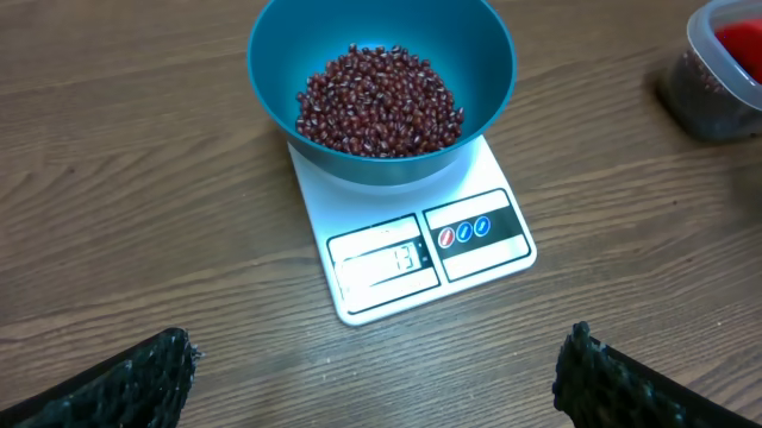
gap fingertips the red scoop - 43.9 cm.
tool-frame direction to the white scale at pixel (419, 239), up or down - Down.
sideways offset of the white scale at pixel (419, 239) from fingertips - Right by 2.7 cm.
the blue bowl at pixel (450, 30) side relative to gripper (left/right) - Right.
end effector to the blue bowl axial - 25.2 cm.
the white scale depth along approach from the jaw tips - 17.1 cm.
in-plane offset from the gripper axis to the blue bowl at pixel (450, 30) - Right by 5.1 cm, up by 7.0 cm.
